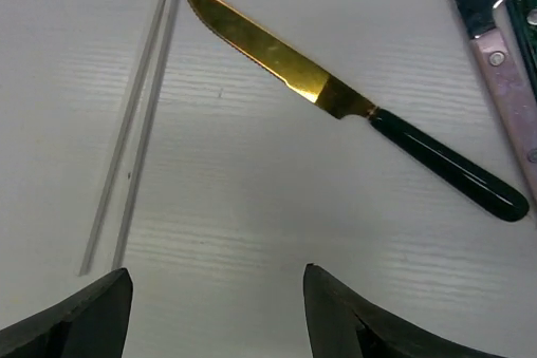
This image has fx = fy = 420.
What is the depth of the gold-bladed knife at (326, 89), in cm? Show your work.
Physical size ≈ 19.0 cm
Opposite edges: (189, 1), (522, 215)
Apparent size = √((522 − 189)² + (215 − 1)²) = 396 px
Distance from the camera = focal length × physical size ÷ apparent size = 420 × 19.0 ÷ 396 = 20.2 cm
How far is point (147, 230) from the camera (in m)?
0.242
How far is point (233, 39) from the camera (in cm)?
20.7
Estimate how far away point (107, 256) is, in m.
0.252
